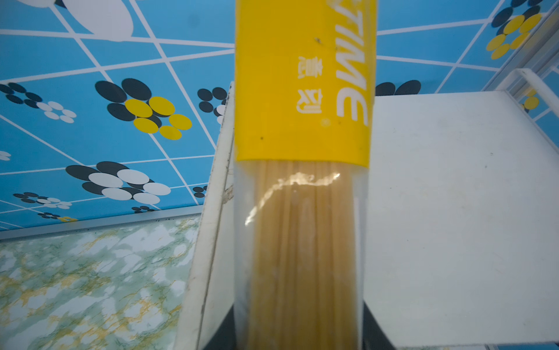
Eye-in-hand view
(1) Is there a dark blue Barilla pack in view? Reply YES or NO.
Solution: NO
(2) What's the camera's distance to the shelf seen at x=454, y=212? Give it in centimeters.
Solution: 14.7
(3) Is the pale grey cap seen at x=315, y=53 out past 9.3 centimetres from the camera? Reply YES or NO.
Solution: pale grey cap not found
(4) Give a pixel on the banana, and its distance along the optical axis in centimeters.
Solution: can't see any banana
